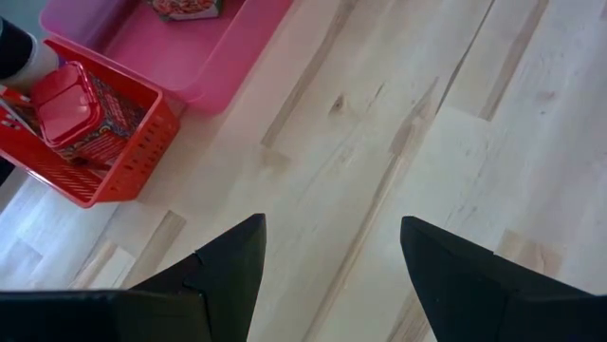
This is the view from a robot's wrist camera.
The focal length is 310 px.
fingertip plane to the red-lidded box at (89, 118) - 12.9cm
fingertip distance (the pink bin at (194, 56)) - 29.3cm
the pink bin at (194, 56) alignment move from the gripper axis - left 13.1cm and up 6.2cm
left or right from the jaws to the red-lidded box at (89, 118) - left
